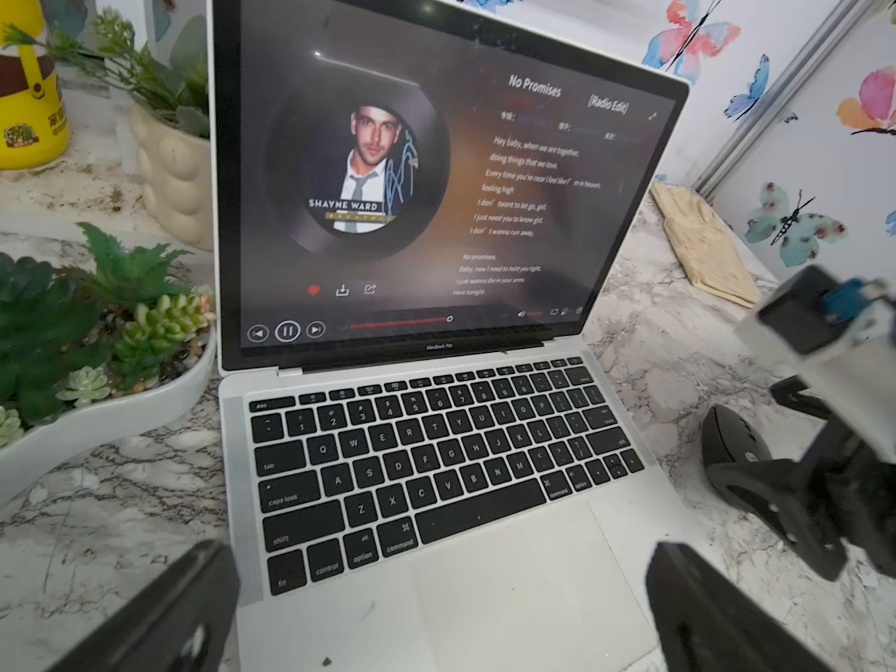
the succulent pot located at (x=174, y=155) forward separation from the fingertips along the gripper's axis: 21.0 cm
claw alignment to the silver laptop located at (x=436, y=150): 0.2 cm left; 5.1 cm up
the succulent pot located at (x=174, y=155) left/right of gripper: Left
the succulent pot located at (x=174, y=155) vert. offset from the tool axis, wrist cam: 4.8 cm up
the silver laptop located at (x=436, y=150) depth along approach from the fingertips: 20.8 cm
